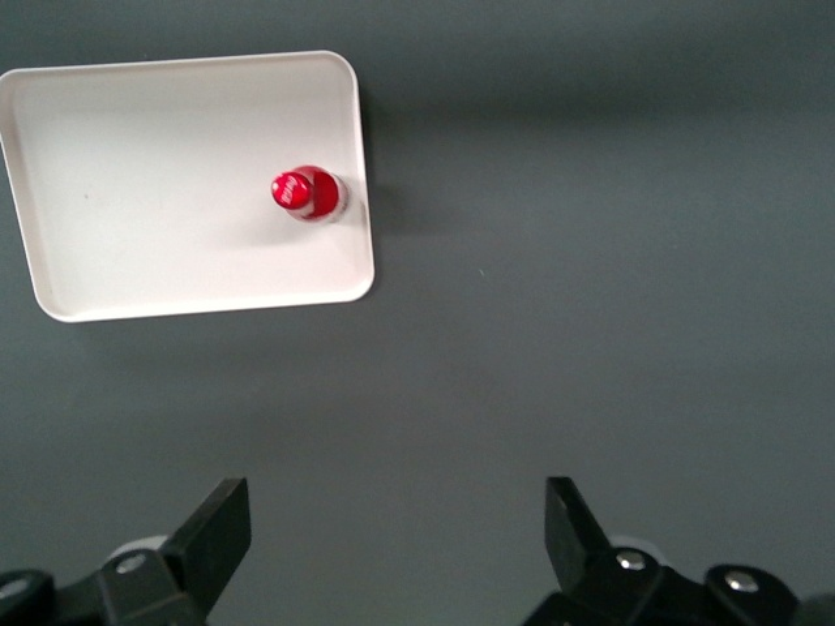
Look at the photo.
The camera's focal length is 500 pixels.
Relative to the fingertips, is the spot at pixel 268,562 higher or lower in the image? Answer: Lower
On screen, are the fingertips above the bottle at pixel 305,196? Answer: No
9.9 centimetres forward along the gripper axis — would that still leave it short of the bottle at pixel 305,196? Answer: Yes
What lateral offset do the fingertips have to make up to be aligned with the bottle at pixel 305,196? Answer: 82 millimetres left
